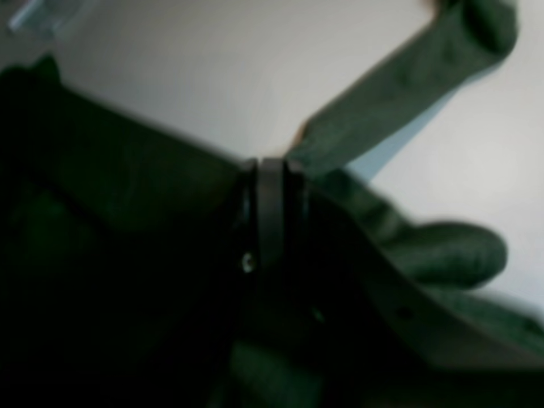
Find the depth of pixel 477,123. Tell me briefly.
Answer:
The distance from the camera to pixel 477,123 is 0.220 m.
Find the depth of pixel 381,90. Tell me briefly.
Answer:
The distance from the camera to pixel 381,90 is 0.238 m.
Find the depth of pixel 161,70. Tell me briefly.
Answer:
The distance from the camera to pixel 161,70 is 0.316 m.
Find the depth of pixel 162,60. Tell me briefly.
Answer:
The distance from the camera to pixel 162,60 is 0.321 m.
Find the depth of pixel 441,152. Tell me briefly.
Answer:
The distance from the camera to pixel 441,152 is 0.216 m.
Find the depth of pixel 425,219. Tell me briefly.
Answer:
The distance from the camera to pixel 425,219 is 0.200 m.
